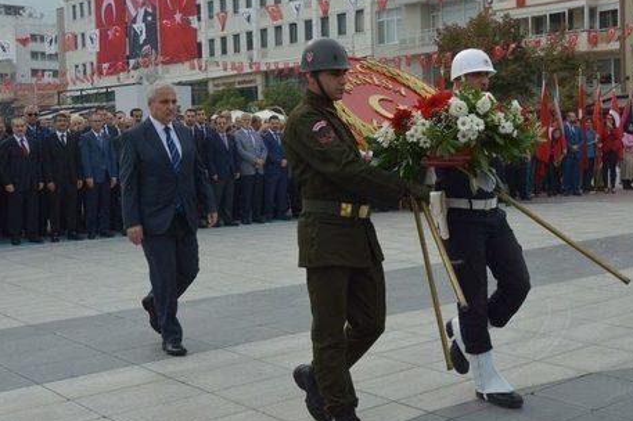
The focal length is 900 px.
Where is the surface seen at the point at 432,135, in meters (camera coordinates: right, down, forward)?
(0.62, -0.40, 4.78)

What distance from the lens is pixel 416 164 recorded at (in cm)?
484

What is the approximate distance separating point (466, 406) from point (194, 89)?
229 feet

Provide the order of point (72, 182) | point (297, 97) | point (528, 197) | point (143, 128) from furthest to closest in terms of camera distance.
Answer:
point (297, 97)
point (528, 197)
point (72, 182)
point (143, 128)

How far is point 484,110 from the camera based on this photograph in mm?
4920

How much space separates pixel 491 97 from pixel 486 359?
155cm

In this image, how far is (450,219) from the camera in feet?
17.2

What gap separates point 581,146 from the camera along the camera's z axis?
20.9 metres

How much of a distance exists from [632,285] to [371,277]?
5.06 metres

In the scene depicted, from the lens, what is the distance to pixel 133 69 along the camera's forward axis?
4722 centimetres

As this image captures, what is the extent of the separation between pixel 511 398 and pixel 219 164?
11400 mm

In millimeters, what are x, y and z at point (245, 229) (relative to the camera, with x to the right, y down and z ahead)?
(-1237, 327, 15802)

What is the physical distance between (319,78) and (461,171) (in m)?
1.06

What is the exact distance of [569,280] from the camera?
30.6 feet

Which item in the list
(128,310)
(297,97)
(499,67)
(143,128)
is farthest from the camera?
(297,97)

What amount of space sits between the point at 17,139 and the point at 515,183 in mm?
10855

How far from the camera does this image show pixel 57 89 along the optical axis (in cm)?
6969

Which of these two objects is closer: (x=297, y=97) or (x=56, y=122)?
(x=56, y=122)

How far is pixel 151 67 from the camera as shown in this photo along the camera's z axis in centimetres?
4332

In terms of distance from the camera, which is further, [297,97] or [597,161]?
[297,97]

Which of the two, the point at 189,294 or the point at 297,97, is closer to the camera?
the point at 189,294

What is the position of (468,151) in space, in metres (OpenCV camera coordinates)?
(0.85, -0.33, 4.96)

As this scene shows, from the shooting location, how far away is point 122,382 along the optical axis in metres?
6.10
